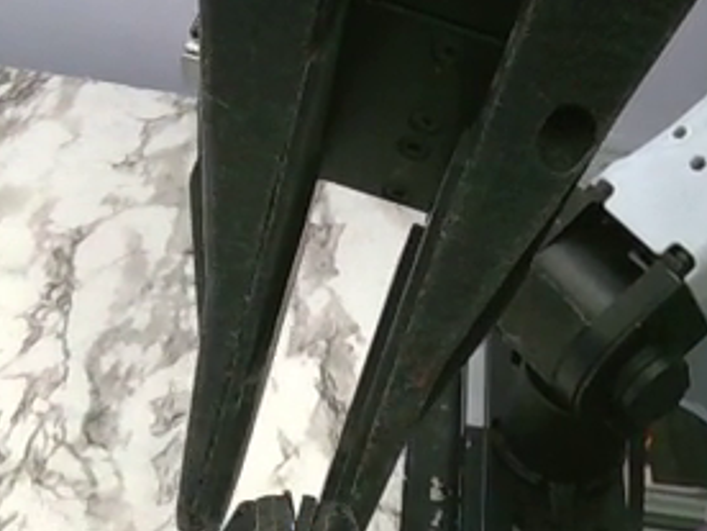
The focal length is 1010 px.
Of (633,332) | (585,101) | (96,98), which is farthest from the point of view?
(96,98)

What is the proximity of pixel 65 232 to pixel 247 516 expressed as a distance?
19.50 inches

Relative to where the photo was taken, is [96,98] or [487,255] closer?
[487,255]

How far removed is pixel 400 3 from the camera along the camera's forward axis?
0.163 m

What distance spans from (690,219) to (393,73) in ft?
0.869

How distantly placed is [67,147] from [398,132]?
20.23 inches

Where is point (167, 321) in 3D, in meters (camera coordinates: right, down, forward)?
(-0.103, 0.032, 0.557)

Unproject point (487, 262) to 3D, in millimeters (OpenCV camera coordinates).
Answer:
(20, 0, 148)

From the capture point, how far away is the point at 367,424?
15.5cm

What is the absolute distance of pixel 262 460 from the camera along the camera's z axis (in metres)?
0.496

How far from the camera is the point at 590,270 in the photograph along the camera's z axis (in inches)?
16.28

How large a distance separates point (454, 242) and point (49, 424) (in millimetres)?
396

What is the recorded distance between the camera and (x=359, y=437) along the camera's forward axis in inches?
6.14

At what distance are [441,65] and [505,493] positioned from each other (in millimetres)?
352

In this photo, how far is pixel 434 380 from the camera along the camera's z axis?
153mm

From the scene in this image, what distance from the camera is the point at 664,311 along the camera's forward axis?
400 mm

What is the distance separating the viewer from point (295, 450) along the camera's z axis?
504 mm

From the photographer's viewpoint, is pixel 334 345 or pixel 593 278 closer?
pixel 593 278

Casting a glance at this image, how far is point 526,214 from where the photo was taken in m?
0.146

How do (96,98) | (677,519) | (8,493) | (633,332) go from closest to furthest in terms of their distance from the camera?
1. (633,332)
2. (8,493)
3. (677,519)
4. (96,98)

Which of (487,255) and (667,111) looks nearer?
(487,255)

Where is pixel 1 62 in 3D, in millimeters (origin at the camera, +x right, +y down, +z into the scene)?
(-256, -145, 750)

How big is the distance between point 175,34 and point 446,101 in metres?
0.582
